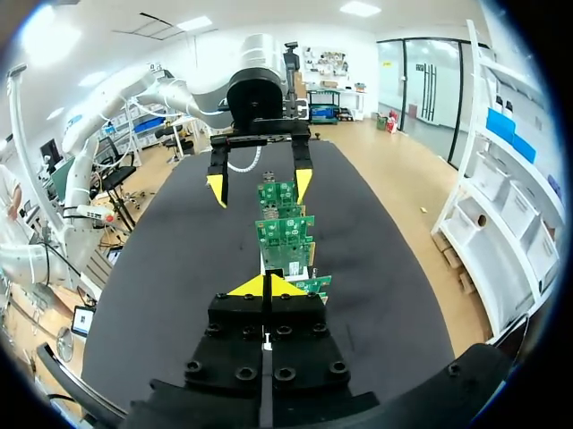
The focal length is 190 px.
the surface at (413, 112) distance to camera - 299.8 cm
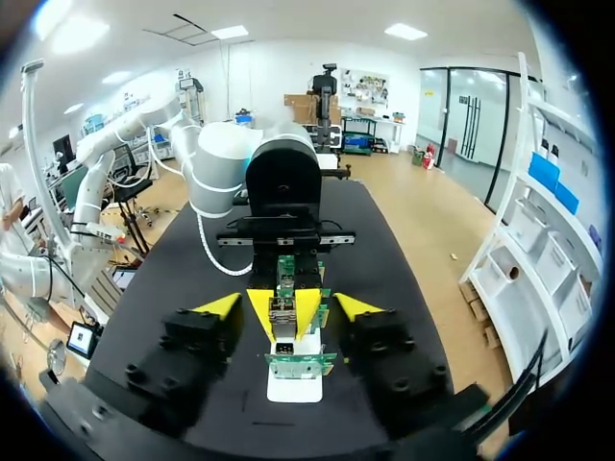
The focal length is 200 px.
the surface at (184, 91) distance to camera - 274.3 cm
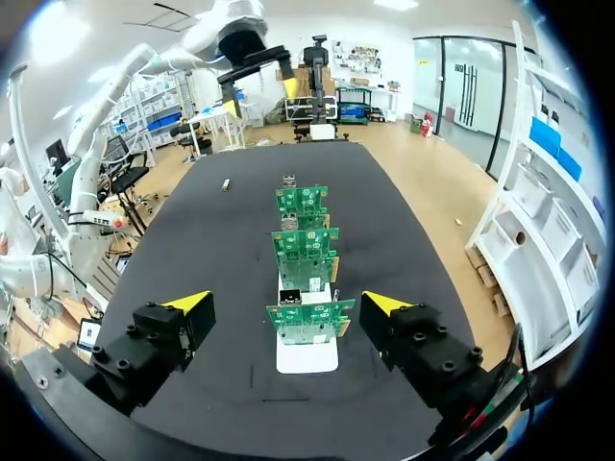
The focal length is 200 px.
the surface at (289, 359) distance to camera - 21.6 cm
